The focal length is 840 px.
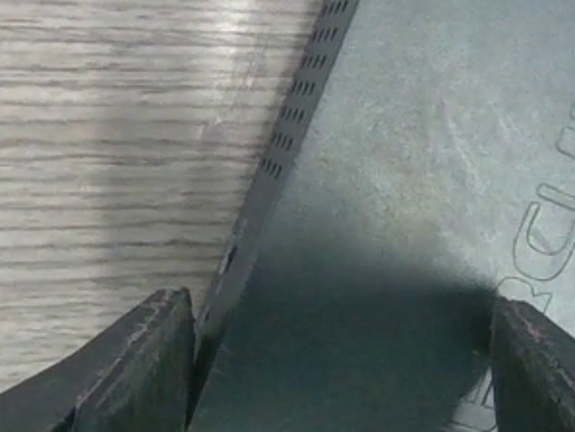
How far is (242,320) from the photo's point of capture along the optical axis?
0.453ft

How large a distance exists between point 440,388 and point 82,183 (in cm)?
7.4

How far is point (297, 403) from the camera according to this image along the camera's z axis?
0.465 ft

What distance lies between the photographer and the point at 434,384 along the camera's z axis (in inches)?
5.77

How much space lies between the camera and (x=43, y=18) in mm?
150

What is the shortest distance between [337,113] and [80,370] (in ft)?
0.189

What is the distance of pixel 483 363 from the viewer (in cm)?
14.8

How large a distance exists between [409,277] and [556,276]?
0.028 metres

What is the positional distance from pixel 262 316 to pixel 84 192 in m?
0.042

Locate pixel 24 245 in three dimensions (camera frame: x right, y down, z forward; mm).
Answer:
(-47, 5, 155)

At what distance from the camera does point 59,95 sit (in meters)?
0.152

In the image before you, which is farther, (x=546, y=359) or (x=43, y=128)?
(x=43, y=128)

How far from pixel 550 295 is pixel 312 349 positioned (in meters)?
0.045

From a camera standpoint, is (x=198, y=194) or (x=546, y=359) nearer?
(x=546, y=359)

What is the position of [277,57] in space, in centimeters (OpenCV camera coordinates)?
(-0.1, -3.0, 15.8)

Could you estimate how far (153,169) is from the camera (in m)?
0.157

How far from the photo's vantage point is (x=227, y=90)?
15.7 cm

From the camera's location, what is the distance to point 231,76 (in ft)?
0.514

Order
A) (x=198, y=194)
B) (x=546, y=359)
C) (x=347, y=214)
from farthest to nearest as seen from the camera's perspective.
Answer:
1. (x=198, y=194)
2. (x=347, y=214)
3. (x=546, y=359)

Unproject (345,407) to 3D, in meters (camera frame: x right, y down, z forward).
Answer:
(0.010, 0.033, 0.144)

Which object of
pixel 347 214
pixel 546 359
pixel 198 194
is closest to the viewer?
pixel 546 359

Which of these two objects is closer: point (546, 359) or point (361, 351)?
point (546, 359)

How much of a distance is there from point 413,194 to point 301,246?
0.069 ft
